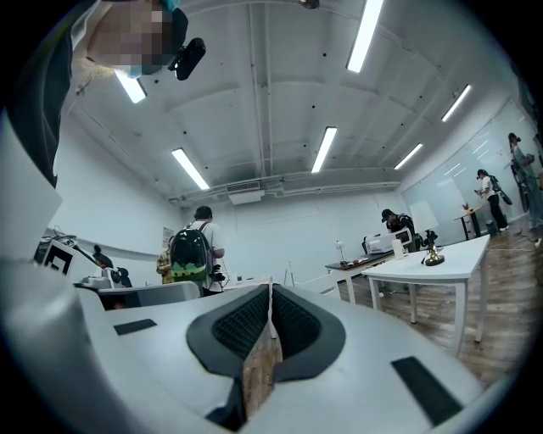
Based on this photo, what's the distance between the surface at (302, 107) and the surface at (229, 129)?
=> about 5.0 ft
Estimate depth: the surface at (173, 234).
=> about 10.2 ft
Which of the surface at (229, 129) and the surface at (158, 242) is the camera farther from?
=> the surface at (158, 242)
